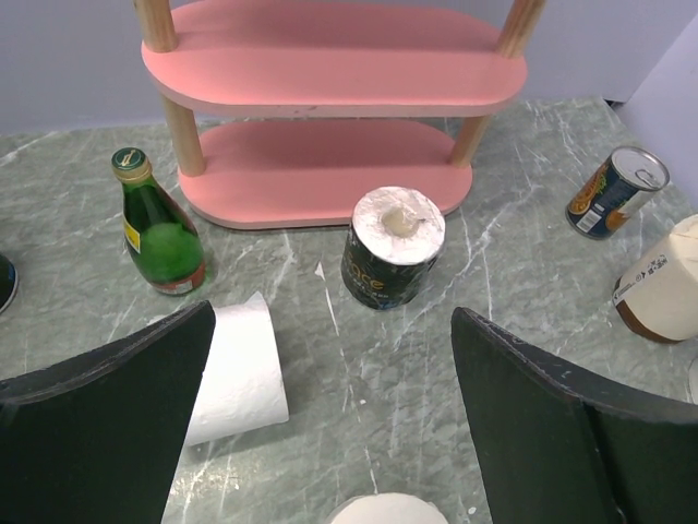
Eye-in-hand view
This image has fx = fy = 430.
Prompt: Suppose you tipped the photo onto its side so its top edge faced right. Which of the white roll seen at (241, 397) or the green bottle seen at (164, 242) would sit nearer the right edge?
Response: the green bottle

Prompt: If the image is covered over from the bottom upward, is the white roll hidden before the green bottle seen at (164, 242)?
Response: yes

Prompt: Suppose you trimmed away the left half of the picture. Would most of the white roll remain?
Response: no

